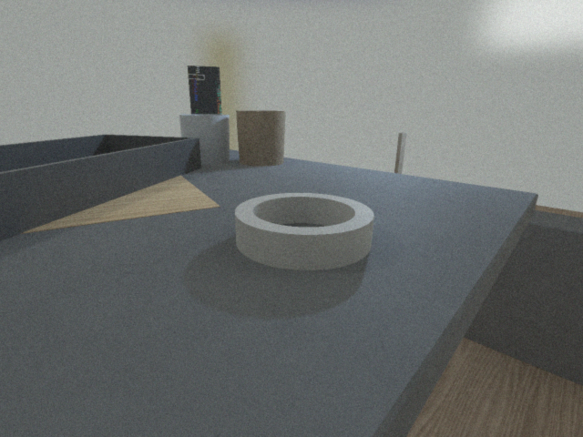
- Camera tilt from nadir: 71°
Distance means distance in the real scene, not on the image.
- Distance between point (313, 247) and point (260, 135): 0.378 meters
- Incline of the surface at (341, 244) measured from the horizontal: 90°
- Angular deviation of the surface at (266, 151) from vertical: 2°
